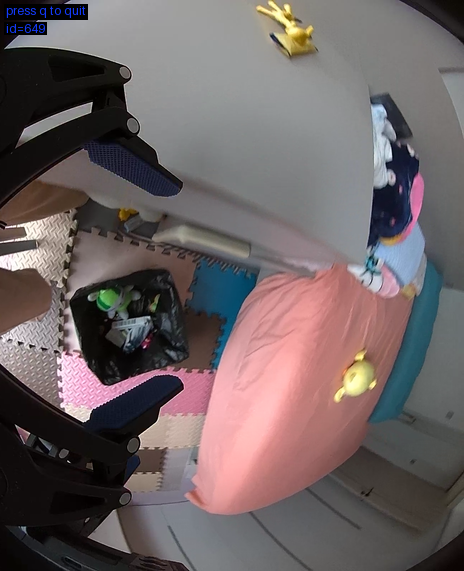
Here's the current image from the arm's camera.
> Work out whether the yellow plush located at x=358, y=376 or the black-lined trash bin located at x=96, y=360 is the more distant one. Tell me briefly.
the yellow plush
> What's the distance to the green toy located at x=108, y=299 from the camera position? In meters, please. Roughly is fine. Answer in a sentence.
Its depth is about 0.61 meters.
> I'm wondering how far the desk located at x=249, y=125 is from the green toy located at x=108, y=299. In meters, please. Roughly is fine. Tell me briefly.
Around 0.63 meters, point to point.
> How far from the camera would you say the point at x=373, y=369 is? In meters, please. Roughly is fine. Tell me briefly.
About 0.83 meters from the camera.
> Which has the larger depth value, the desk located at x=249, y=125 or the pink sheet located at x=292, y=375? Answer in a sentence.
The pink sheet is the farther one.
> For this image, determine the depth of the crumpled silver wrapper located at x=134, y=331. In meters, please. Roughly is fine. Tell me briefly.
Maybe 0.77 meters.
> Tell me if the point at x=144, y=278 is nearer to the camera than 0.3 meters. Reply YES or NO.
NO
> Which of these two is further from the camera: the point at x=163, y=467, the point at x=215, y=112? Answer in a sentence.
The farther one is the point at x=163, y=467.
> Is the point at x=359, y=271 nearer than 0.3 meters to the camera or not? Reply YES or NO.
NO
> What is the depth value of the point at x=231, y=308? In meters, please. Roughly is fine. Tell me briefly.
Close to 1.06 meters.
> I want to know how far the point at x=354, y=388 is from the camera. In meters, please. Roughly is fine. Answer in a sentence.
The depth is 0.80 meters.
